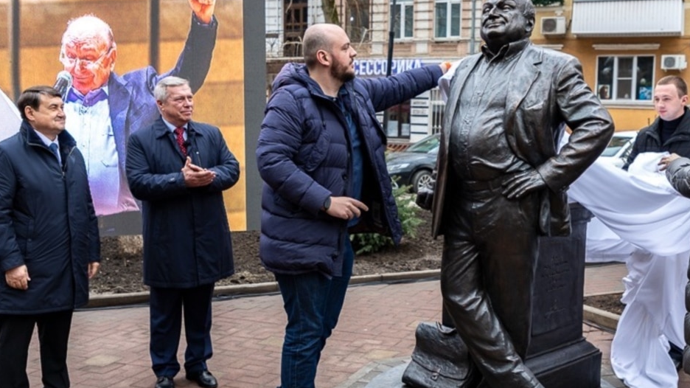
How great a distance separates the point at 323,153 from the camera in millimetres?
4016

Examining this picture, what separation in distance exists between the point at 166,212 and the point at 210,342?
912 mm

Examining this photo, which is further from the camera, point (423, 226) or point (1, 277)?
point (423, 226)

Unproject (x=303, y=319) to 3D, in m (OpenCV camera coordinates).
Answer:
(-0.20, 0.61, 4.05)

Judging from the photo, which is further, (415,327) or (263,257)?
(415,327)

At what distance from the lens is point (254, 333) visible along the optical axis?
21.2 feet

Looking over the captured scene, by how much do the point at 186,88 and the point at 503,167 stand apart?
2302mm

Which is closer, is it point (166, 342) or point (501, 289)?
point (501, 289)

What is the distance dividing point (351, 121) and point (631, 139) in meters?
13.0

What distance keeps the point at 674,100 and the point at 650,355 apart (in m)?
1.72

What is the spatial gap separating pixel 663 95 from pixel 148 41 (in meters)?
4.77

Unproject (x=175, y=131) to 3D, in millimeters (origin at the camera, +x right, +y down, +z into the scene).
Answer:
(-1076, -395, 5312)

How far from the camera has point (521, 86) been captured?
150 inches

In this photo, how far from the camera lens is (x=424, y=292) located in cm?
792

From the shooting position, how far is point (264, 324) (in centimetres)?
670

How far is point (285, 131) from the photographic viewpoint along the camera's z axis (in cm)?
393

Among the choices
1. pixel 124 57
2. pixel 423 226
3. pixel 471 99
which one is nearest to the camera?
pixel 471 99

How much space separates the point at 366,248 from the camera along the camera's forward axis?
945 cm

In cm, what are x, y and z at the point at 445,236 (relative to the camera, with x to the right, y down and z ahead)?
(50, 21, 413)

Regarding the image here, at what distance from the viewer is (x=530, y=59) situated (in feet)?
12.7

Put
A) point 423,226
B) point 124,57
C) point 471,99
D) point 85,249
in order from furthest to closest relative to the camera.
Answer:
point 423,226 > point 124,57 > point 85,249 > point 471,99

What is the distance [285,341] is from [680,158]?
7.08ft

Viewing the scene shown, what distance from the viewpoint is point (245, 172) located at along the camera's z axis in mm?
8367
